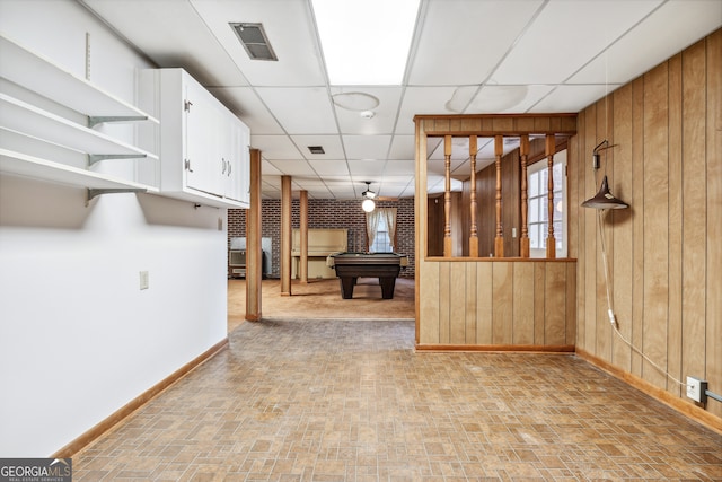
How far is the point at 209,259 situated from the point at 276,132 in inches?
66.4

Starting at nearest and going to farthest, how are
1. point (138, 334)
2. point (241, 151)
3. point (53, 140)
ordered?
1. point (53, 140)
2. point (138, 334)
3. point (241, 151)

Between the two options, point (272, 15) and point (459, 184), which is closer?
point (272, 15)

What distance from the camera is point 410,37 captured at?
2.27 m

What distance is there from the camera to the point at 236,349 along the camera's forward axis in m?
3.82

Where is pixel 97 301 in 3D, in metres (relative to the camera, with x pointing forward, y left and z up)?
(2.09, 1.48, -0.34)

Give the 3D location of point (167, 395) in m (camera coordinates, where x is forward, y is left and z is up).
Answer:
(2.65, 1.38, -1.10)

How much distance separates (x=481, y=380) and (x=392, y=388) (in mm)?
744

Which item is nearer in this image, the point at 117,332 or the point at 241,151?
the point at 117,332

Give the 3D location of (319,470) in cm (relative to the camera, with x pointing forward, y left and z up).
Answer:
(182, 20, -113)

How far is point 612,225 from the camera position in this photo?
312 cm

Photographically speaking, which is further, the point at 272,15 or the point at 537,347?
the point at 537,347

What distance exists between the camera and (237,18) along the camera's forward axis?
2092 mm

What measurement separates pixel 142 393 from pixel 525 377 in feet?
9.41

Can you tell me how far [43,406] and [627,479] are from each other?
277cm

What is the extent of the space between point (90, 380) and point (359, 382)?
176 centimetres

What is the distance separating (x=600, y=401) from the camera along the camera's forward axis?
2594mm

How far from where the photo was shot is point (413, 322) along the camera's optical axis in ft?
16.7

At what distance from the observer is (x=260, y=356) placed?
11.8 ft

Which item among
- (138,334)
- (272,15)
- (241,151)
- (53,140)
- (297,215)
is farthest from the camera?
(297,215)

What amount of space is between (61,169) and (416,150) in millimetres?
2970

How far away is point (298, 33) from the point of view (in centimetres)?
222

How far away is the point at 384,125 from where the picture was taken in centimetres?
403
